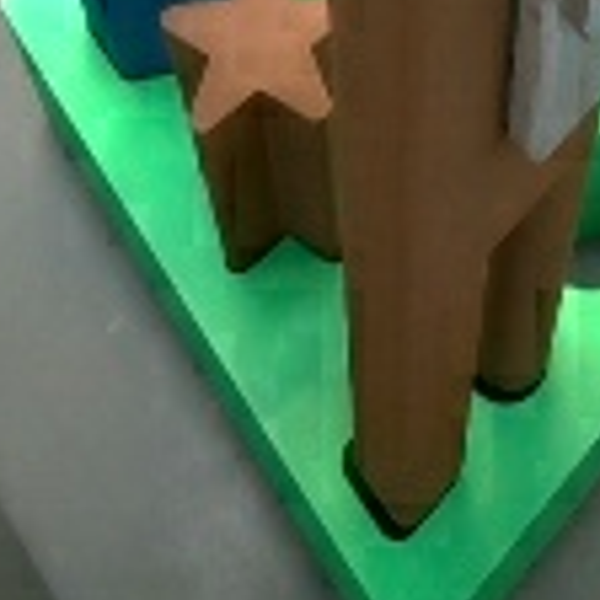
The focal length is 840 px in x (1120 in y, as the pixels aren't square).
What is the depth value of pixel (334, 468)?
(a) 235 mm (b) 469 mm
a

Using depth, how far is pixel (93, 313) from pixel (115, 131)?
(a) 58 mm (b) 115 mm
a

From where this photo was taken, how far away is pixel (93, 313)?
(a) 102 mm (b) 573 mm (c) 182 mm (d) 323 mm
d

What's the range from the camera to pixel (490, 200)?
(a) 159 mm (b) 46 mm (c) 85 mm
a

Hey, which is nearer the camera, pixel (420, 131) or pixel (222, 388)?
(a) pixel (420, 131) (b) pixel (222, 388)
a

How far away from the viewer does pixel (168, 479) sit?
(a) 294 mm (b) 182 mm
a

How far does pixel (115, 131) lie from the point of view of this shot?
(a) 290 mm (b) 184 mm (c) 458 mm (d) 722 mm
a

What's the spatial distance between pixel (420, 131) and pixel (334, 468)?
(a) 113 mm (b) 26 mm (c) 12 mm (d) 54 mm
a

